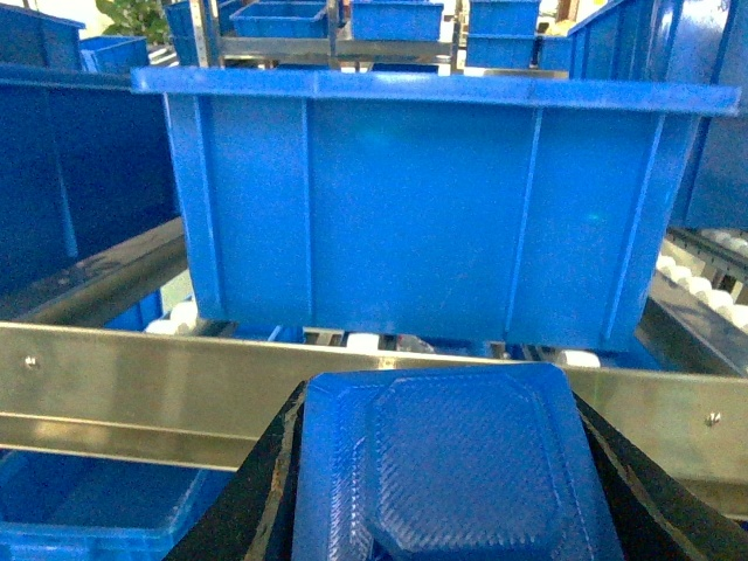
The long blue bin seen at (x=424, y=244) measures 16.6 centimeters across.
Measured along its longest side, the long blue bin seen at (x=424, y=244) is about 30.9 centimeters.
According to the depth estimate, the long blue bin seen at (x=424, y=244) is 30.5 centimeters from the camera.
